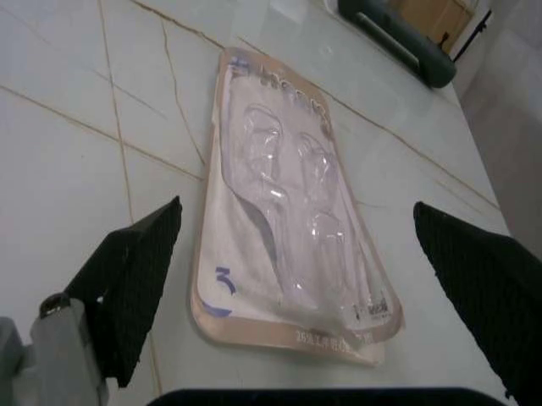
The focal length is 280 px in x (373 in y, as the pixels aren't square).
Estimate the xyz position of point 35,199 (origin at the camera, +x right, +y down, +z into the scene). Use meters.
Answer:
(-0.089, -0.002, 0.103)

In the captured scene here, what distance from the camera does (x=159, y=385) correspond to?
0.091m

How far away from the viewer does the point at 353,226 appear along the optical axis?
0.575 feet

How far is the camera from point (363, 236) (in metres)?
0.175

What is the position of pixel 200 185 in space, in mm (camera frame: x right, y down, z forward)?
(-35, -7, 139)

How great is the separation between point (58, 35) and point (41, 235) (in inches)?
3.87

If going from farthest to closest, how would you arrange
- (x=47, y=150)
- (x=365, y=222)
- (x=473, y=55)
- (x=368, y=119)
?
(x=473, y=55) → (x=368, y=119) → (x=365, y=222) → (x=47, y=150)

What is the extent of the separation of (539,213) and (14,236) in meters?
1.166

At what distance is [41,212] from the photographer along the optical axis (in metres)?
0.101

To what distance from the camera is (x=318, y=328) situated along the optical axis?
12.8 cm

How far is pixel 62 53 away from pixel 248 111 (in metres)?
0.106

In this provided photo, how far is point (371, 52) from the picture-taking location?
37.9 centimetres

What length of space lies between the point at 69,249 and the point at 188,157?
63 millimetres

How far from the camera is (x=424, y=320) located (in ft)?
0.529

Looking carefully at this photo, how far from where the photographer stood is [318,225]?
6.37 inches

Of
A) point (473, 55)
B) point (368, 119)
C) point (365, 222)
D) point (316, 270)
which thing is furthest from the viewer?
point (473, 55)

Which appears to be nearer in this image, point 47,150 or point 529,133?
point 47,150

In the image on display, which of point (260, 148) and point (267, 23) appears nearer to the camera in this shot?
point (260, 148)

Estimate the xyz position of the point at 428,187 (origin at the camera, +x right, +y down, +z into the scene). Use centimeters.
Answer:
(14.6, -1.2, 24.8)

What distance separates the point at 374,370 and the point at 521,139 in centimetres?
122.0

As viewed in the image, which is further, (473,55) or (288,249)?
(473,55)

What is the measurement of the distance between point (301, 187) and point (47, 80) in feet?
0.458

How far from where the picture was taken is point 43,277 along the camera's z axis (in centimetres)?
9.2
